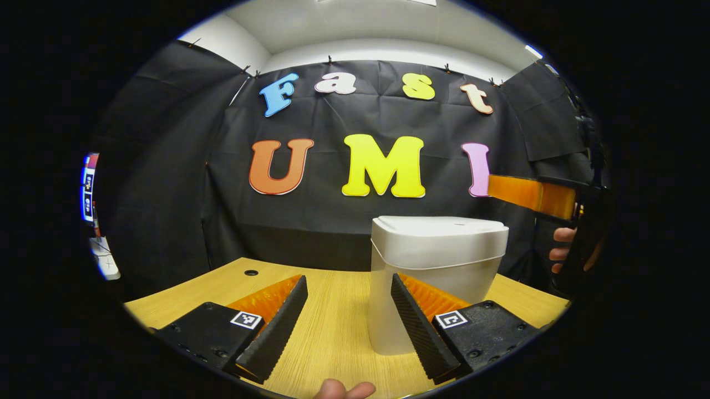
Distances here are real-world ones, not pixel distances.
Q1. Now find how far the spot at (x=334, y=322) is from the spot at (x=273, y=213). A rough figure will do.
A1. 51 cm

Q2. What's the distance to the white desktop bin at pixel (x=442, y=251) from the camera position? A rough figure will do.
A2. 17 cm

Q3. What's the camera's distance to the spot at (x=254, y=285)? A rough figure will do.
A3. 43 cm

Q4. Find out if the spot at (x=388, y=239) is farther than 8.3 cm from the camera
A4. Yep

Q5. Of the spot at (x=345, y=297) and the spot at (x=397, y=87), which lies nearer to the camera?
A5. The spot at (x=345, y=297)

